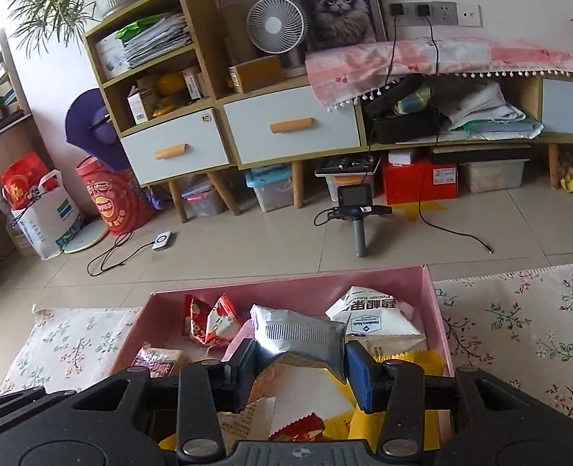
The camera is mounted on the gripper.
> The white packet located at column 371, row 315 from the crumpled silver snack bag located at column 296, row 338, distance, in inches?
4.1
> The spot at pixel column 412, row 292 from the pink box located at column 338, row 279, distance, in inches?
2.4
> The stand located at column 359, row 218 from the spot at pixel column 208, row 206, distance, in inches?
23.3
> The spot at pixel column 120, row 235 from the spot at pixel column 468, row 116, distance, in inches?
53.2
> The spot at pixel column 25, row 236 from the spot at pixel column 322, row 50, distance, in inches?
65.3
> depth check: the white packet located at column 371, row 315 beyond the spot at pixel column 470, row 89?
No.
